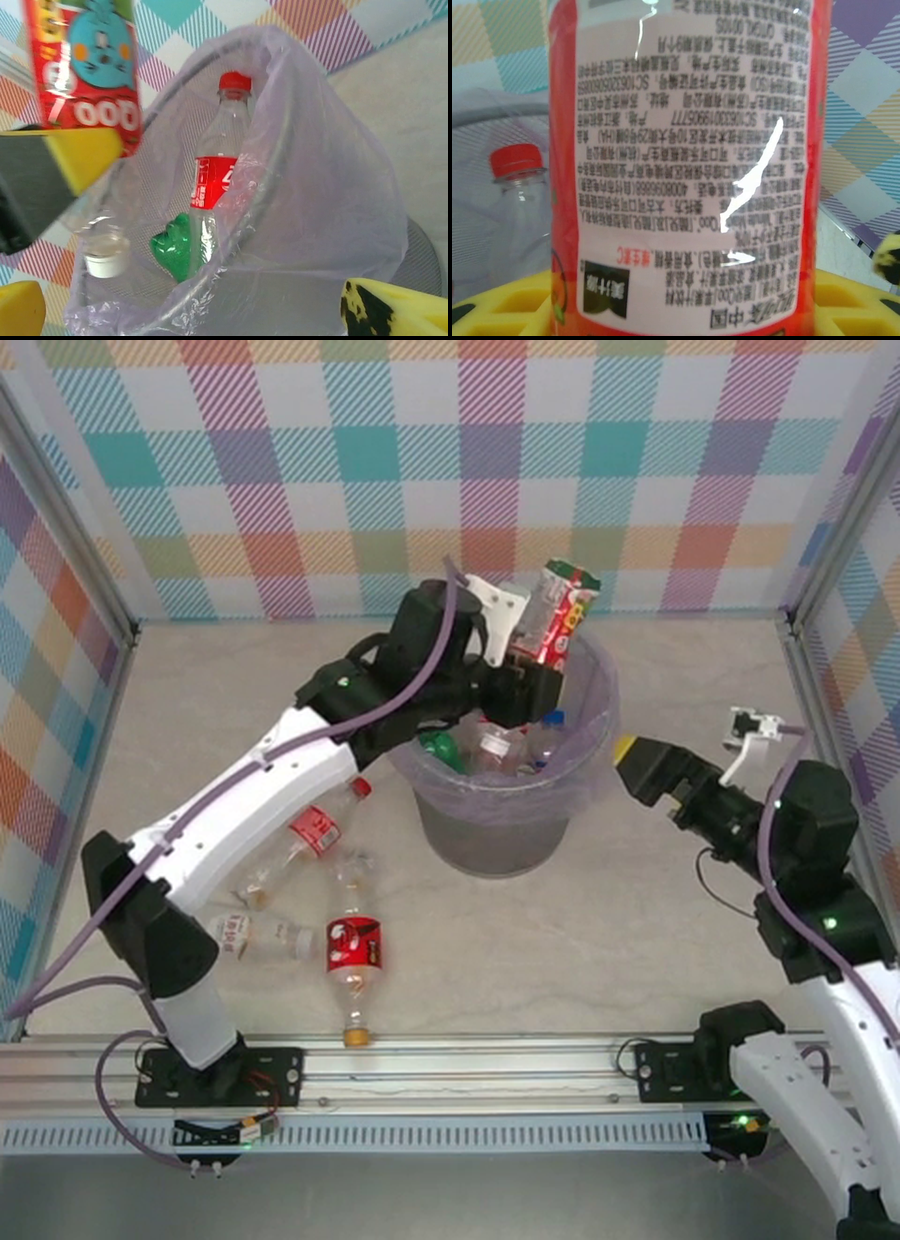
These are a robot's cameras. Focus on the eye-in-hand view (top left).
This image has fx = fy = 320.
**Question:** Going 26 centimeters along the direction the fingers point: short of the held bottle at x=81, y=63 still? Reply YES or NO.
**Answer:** NO

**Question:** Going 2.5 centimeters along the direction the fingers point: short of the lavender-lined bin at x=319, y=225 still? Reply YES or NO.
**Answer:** YES

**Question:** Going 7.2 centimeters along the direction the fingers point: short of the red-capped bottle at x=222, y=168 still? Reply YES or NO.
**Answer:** YES

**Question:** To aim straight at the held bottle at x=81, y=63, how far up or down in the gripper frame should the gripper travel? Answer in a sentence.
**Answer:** Seen from the wrist camera, the held bottle at x=81, y=63 sits off the gripper axis vertically, at 5 centimeters up.

